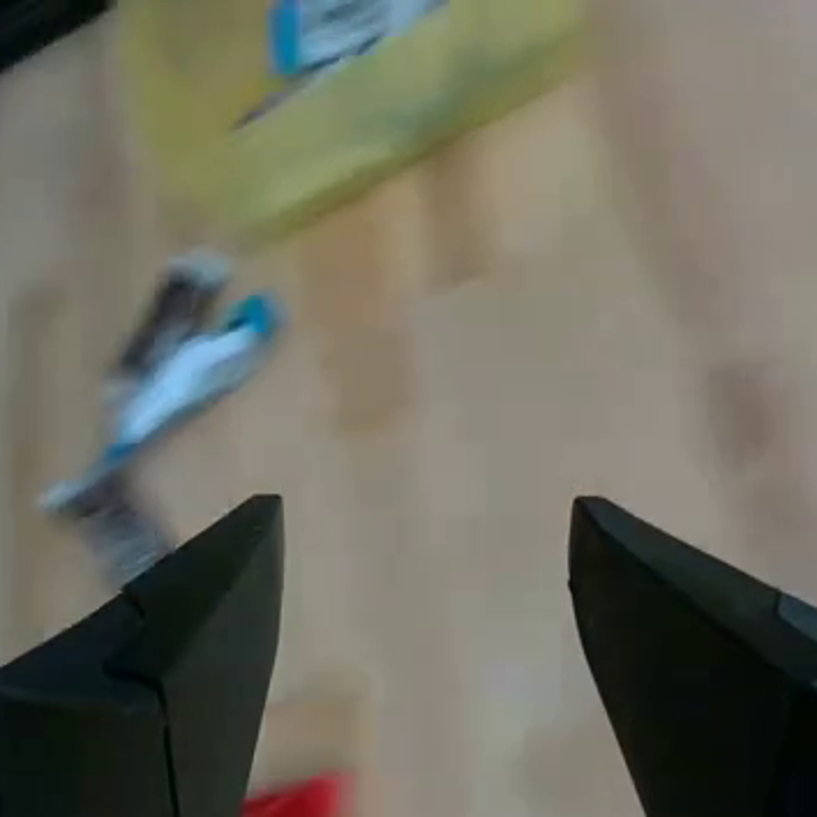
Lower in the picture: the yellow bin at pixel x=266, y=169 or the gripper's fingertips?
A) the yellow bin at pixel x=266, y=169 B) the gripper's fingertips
B) the gripper's fingertips
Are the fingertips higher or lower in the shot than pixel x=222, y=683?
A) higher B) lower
A) higher
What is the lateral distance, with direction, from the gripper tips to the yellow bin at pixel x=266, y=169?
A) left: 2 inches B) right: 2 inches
A) left: 2 inches
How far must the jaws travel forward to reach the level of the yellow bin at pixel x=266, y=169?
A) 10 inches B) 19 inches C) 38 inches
A) 10 inches
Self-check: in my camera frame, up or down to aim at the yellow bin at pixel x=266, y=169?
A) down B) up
B) up
